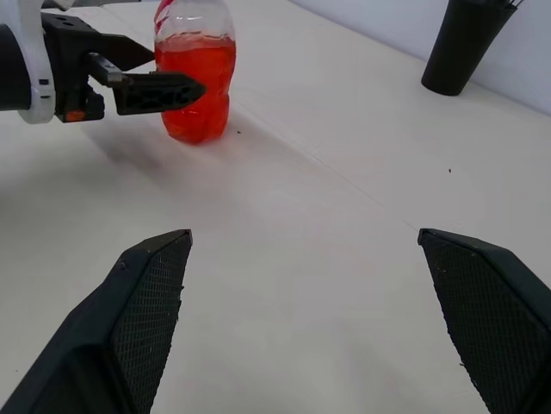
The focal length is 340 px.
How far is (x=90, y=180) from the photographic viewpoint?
0.284 m

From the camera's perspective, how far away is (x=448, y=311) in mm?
87

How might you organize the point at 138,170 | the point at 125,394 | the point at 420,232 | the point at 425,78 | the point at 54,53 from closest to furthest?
the point at 125,394 → the point at 420,232 → the point at 54,53 → the point at 138,170 → the point at 425,78

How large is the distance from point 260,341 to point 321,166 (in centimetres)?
19.7

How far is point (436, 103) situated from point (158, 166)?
40.4 centimetres

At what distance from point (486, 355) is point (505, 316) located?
0.011 m

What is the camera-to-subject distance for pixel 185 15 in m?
0.257

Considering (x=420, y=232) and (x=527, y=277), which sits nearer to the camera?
(x=527, y=277)

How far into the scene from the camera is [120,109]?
22.8 cm

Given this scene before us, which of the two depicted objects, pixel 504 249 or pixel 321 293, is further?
pixel 321 293

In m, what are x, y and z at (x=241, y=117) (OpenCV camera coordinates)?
(-0.032, -0.101, 0.393)

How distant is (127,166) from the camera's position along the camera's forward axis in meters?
0.306

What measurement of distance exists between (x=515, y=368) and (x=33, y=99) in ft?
0.872

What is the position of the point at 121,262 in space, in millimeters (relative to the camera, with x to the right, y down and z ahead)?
(-32, 12, 73)

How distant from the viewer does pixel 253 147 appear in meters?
0.356

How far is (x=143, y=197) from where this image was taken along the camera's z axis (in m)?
0.281

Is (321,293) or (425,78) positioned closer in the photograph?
(321,293)

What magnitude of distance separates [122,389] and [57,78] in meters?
0.227

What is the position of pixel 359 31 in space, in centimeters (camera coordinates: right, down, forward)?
(18.9, -36.5, 71.0)

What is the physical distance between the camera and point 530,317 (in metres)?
0.061

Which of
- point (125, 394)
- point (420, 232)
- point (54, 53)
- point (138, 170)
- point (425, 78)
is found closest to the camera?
point (125, 394)

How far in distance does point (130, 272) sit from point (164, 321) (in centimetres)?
1.8

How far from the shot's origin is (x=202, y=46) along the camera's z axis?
269 mm
